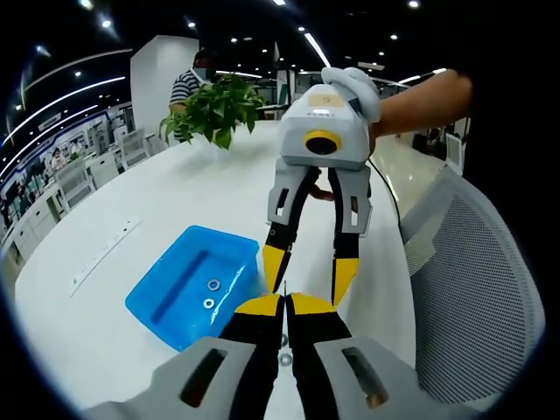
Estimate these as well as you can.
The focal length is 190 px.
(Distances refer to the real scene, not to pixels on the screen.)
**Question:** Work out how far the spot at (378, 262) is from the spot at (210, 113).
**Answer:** Around 617 mm.

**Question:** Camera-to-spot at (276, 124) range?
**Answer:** The spot at (276, 124) sits about 1485 mm away.

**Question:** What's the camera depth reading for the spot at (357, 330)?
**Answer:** Roughly 177 mm from the viewpoint.

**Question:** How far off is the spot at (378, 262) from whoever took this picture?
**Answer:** Its depth is about 266 mm.

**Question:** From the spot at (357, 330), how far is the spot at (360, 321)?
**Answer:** approx 14 mm

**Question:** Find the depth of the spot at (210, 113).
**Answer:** 512 mm from the camera.

